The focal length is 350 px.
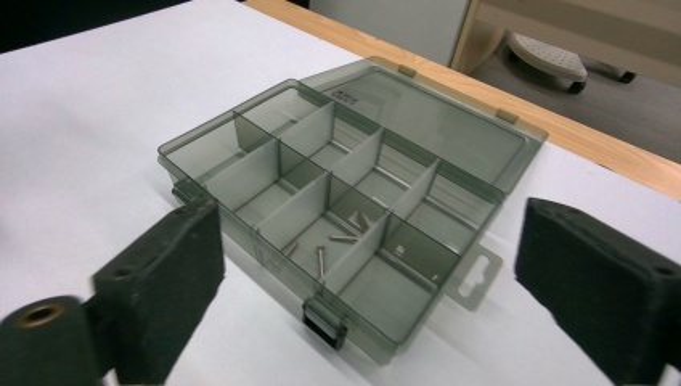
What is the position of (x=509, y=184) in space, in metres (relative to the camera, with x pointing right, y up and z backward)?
(0.130, 0.007, -0.267)

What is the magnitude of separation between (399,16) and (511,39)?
2.052 feet

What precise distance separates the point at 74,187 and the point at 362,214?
0.696ft

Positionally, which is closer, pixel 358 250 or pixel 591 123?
pixel 358 250

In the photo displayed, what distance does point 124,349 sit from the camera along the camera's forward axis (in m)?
0.060

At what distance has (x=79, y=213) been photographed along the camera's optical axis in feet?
0.788

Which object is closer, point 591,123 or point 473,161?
point 473,161

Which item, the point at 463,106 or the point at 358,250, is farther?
the point at 463,106

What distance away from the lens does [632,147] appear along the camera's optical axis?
36.4 cm

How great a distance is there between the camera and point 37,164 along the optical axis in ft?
0.873

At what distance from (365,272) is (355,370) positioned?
0.059 meters

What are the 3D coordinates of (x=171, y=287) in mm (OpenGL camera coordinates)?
(-32, -18, -67)

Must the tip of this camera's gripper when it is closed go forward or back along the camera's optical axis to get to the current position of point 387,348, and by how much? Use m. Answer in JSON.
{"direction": "forward", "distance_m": 0.048}

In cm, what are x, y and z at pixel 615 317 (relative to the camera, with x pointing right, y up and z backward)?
(5.3, -2.4, -6.6)

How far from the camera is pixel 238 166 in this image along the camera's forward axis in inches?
8.97

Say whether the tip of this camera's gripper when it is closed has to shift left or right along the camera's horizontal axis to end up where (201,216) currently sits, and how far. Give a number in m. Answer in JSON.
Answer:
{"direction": "left", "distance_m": 0.040}

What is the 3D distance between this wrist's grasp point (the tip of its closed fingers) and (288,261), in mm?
83

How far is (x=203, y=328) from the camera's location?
0.194 meters

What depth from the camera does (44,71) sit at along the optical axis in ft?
1.145

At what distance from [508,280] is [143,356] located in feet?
0.736

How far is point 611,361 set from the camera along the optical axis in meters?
0.068

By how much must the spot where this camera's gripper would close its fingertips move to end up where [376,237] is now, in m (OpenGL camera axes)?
(0.014, -0.021, -0.101)

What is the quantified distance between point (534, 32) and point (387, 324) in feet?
4.242

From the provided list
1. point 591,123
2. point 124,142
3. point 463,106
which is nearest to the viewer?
point 124,142

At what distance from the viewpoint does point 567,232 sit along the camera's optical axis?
7.7 centimetres

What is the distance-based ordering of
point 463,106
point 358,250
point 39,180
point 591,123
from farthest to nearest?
point 591,123 > point 463,106 > point 39,180 > point 358,250
